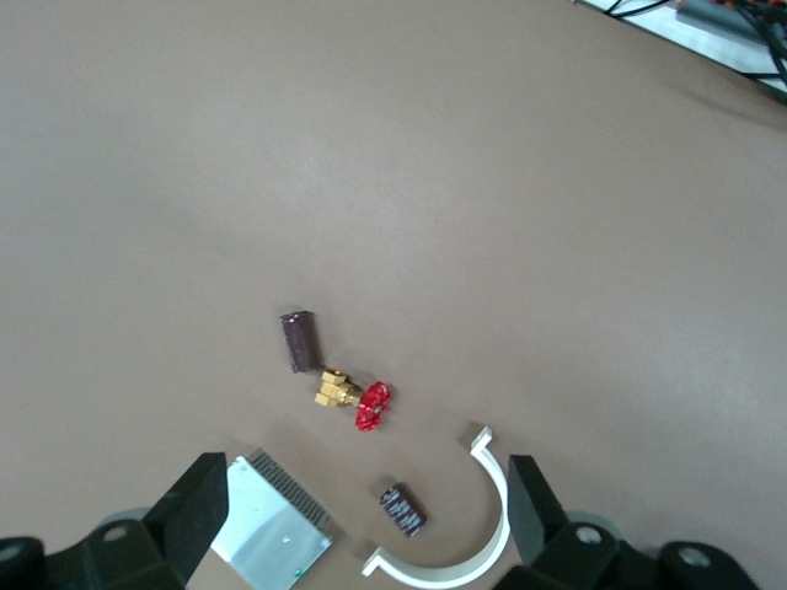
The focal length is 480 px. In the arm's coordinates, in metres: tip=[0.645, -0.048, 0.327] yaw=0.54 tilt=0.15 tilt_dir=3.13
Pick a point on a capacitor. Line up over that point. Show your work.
Capacitor: pixel (299, 341)
Spot straight below the gripper: (430, 357)
Offset right in the picture ≈ -0.133 m
Offset up in the picture ≈ 0.020 m
Picture right, in the arm's axes = (cos(yaw), sin(yaw)) = (cos(0.54), sin(0.54)) = (0.858, 0.514)
Picture up, in the arm's axes = (-sin(yaw), cos(yaw)) = (-0.514, 0.858)
Move = offset right × picture right + offset up × picture up = -0.133 × (0.858, 0.514) + 0.020 × (-0.514, 0.858) = (-0.124, -0.051) m
Target = tip + move = (0.645, -0.048) + (-0.124, -0.051) = (0.521, -0.099) m
Distance to move = √((-0.124)² + (-0.051)²) = 0.134 m
Lined up before the move (within 0.02 m)? 0.134 ≥ 0.02, so no
